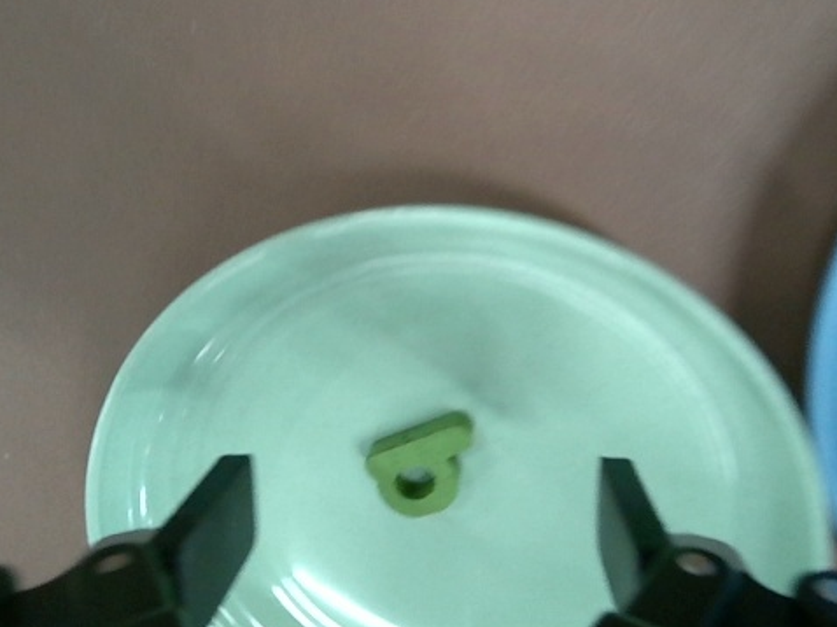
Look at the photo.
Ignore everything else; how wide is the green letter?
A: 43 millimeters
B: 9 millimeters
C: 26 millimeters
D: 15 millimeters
C
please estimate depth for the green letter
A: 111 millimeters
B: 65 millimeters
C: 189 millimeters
C
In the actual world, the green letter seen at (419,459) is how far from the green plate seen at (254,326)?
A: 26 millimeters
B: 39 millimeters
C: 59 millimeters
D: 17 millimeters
C
